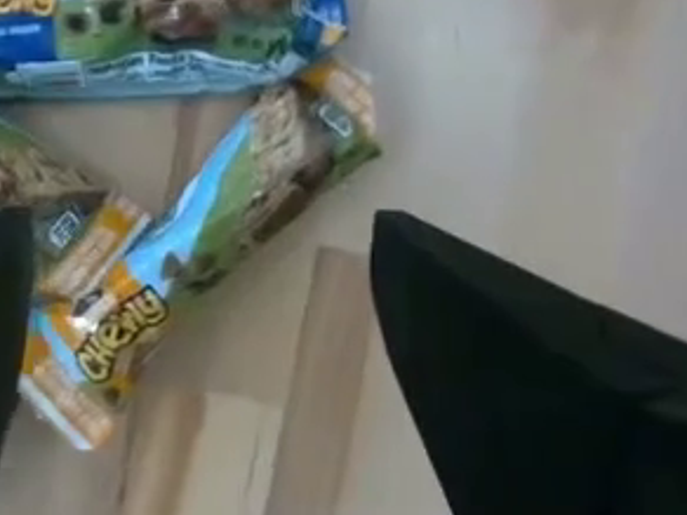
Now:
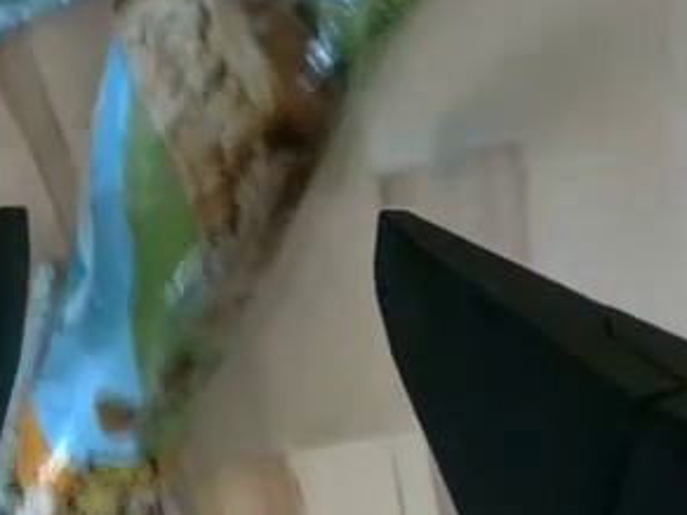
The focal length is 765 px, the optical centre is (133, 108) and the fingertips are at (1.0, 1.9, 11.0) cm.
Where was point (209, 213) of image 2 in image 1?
[257, 192]
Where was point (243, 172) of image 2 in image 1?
[277, 184]
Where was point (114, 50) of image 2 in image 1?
[245, 117]
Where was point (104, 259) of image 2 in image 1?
[200, 191]
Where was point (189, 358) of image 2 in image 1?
[212, 262]
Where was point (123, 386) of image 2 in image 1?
[181, 254]
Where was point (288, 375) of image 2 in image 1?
[230, 339]
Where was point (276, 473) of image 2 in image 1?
[192, 404]
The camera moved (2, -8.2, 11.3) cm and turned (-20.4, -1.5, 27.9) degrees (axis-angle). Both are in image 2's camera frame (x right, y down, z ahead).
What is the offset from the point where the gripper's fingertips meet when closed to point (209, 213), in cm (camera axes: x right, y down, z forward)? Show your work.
In image 1: (257, 192)
Lens distortion: small
Without the rotation = (257, 192) rotated by (20.4, 1.5, -27.9) degrees = (241, -151)
Disparity in y = -151 − 213 = -364 px
Pixels from centre = -151 − 108 = -259 px
Depth = (focal length × move down − pixels from centre × move ahead) ÷ disparity = (765 × (-8.2) − (-259) × 11.3) ÷ (-364) = (-6273 − (-2926.7)) ÷ (-364) = -3346.3 ÷ (-364) = 9.2 cm
Right of the camera = (x − centre x) × depth ÷ focal length = (209 − 133) × 9.2 ÷ 765 = 0.9 cm
Down from the camera = (y − centre y) × depth ÷ focal length = (213 − 108) × 9.2 ÷ 765 = 1.3 cm
Offset = (right, down, depth) − fingertips = (0.9, 1.3, 9.2) − (1.0, 1.9, 11.0) = (-0.1, -0.6, -1.8) cm
Between the fingers? maybe
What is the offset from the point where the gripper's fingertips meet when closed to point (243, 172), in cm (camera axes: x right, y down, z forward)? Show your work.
In image 1: (277, 184)
Lens distortion: small
Without the rotation = (277, 184) rotated by (20.4, 1.5, -27.9) degrees = (256, -169)
Disparity in y = -169 − 172 = -341 px
Pixels from centre = -169 − 108 = -277 px
Depth = (focal length × move down − pixels from centre × move ahead) ÷ disparity = (765 × (-8.2) − (-277) × 11.3) ÷ (-341) = (-6273 − (-3130.1)) ÷ (-341) = -3142.9 ÷ (-341) = 9.2 cm
Right of the camera = (x − centre x) × depth ÷ focal length = (243 − 133) × 9.2 ÷ 765 = 1.3 cm
Down from the camera = (y − centre y) × depth ÷ focal length = (172 − 108) × 9.2 ÷ 765 = 0.8 cm
Offset = (right, down, depth) − fingertips = (1.3, 0.8, 9.2) − (1.0, 1.9, 11.0) = (0.3, -1.1, -1.8) cm
Between the fingers? maybe
